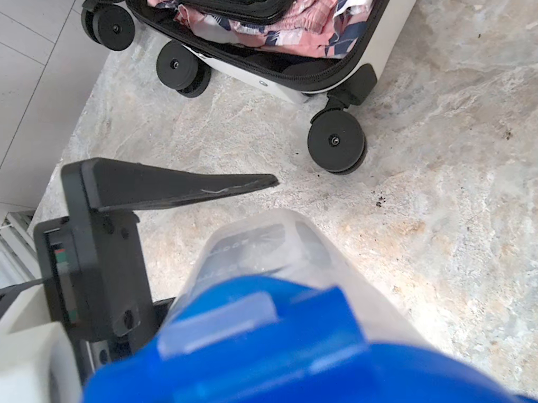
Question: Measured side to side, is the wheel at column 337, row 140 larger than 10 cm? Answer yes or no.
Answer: No.

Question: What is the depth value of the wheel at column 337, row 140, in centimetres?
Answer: Approx. 36.5 cm.

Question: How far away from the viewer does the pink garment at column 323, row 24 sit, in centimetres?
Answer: Approx. 35.1 cm.

